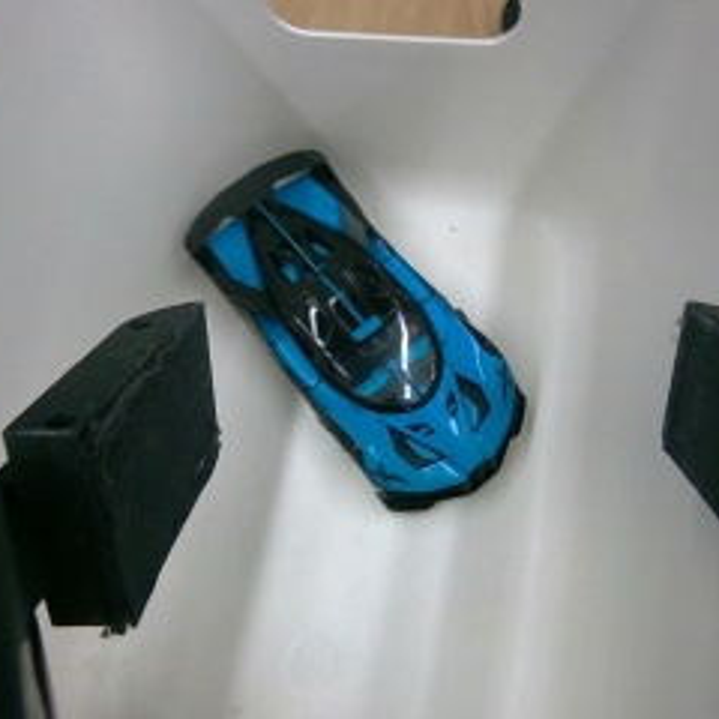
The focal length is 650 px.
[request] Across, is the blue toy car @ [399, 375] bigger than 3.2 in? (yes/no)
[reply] no
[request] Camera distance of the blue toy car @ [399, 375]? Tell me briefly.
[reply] 9.1 in from the camera.
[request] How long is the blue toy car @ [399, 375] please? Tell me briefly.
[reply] Roughly 5.9 in.
